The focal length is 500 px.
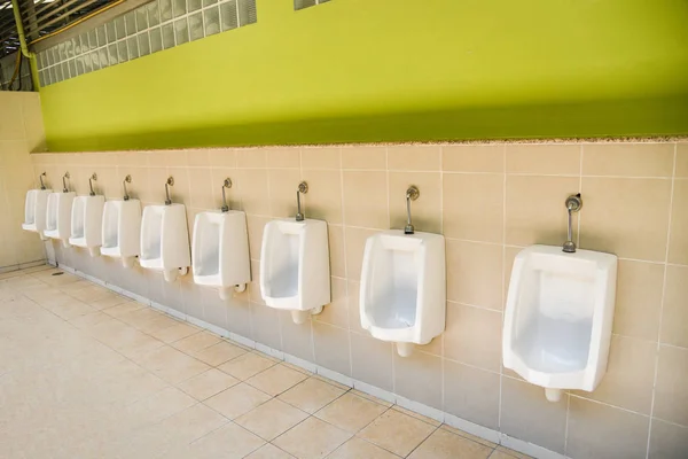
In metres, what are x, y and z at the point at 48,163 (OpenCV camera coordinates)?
(-2.82, -0.63, 4.75)

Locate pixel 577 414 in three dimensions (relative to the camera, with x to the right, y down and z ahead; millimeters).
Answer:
(834, 662, 1777)

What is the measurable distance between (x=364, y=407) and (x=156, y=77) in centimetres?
263

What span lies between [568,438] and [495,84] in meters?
1.34

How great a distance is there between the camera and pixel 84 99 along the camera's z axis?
432 cm

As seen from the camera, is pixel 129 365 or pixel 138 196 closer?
pixel 129 365

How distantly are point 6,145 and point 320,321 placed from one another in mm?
4054

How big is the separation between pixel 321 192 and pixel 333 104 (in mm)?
436

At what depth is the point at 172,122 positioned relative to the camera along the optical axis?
3.43 meters

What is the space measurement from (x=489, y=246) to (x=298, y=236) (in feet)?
3.26

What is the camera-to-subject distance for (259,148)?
267 centimetres

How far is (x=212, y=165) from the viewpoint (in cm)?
299

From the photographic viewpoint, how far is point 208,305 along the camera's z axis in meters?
3.31

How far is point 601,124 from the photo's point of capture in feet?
5.52

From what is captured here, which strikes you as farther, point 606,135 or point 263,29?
point 263,29

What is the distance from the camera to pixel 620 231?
5.22 feet

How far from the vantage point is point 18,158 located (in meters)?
4.91

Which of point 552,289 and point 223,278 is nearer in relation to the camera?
point 552,289

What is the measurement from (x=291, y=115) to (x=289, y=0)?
22.3 inches

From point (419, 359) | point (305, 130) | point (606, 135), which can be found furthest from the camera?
point (305, 130)

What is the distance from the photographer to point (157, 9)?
3352mm

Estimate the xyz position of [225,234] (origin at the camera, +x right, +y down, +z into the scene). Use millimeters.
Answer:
(-657, 29, 2754)

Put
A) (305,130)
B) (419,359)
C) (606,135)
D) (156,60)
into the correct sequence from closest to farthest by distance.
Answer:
(606,135)
(419,359)
(305,130)
(156,60)
